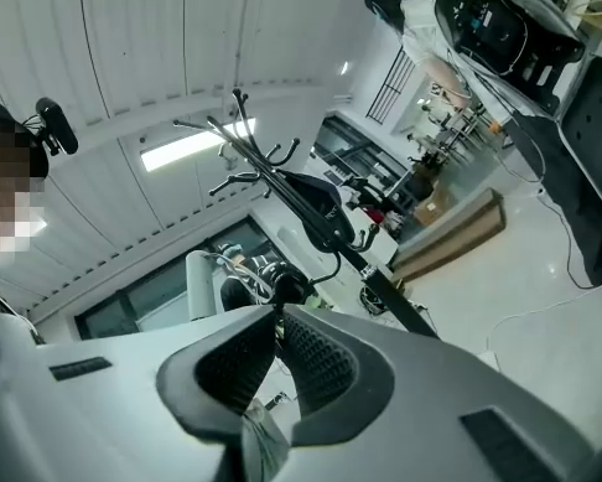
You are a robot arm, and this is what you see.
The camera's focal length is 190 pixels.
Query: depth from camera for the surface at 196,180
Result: Roughly 230 centimetres
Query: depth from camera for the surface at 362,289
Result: Roughly 284 centimetres
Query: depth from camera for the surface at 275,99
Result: Roughly 212 centimetres
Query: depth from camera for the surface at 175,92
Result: Roughly 118 centimetres
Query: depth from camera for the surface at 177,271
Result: Roughly 272 centimetres
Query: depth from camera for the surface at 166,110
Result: Roughly 124 centimetres
